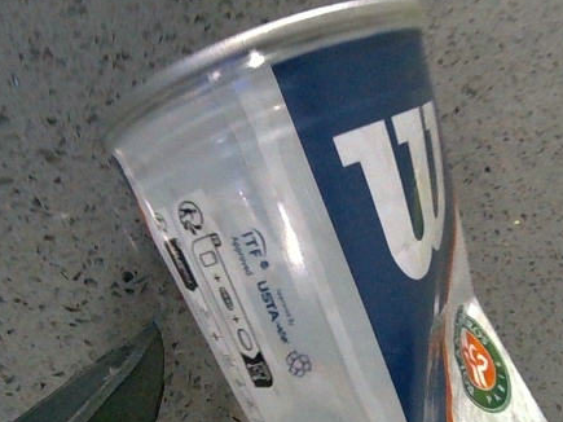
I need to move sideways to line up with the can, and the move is 15 millimeters to the left.
